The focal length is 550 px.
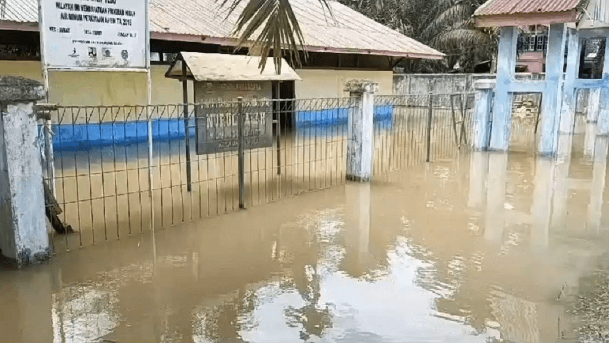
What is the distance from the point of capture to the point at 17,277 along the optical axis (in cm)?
456

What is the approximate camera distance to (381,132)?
1639 cm

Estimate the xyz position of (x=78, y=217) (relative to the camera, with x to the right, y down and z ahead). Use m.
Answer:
(-2.51, 0.51, 6.09)

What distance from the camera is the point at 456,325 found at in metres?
3.79

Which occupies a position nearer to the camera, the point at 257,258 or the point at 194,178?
the point at 257,258

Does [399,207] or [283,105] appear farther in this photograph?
[283,105]

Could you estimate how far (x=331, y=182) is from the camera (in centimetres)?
872

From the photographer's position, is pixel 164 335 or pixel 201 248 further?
pixel 201 248

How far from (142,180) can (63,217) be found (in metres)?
2.77

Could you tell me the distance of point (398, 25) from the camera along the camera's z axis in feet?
92.7

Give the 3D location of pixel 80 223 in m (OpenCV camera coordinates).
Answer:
(-2.59, 0.60, 6.32)

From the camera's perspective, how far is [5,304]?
4086 mm

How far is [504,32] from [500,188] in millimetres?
4276

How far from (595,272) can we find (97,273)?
173 inches

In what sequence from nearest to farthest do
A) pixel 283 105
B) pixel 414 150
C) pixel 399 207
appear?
pixel 399 207, pixel 414 150, pixel 283 105

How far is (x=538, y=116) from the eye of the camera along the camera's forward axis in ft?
51.8

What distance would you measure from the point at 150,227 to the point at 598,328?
176 inches

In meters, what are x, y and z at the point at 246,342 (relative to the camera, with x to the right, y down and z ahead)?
(-0.37, 1.11, 3.54)

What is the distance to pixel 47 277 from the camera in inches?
181

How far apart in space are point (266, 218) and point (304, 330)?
2.95 metres

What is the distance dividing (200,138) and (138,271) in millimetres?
2619

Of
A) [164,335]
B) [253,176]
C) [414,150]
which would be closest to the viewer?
[164,335]

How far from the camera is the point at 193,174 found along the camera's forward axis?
9695 mm
